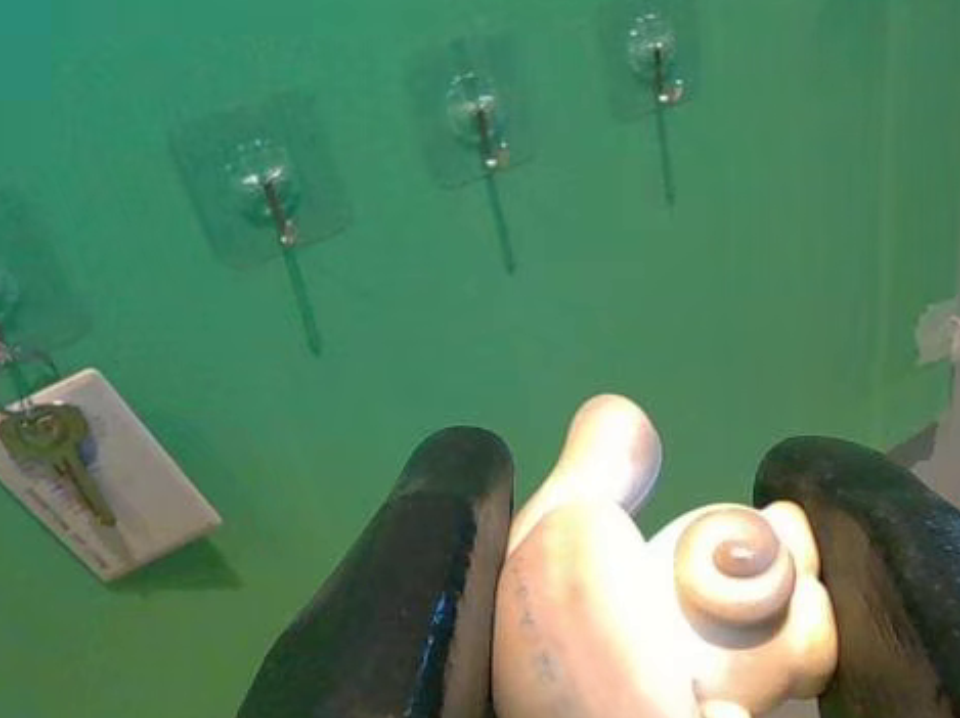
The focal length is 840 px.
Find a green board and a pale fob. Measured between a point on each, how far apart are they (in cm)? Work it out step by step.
Green board: at (750, 307), depth ~ 46.3 cm
Pale fob: at (608, 624), depth ~ 7.5 cm
Gap in the image plane ~ 11.4 cm
Depth gap = 46.3 - 7.5 = 38.8 cm
Straight-line distance = sqrt(gap in the image plane**2 + depth gap**2) = sqrt(11.4**2 + 38.8**2) = 40.4 cm
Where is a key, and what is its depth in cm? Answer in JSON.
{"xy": [50, 434], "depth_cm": 28.1}
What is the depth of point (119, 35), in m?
0.262
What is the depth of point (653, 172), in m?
0.394
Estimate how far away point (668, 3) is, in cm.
36.7
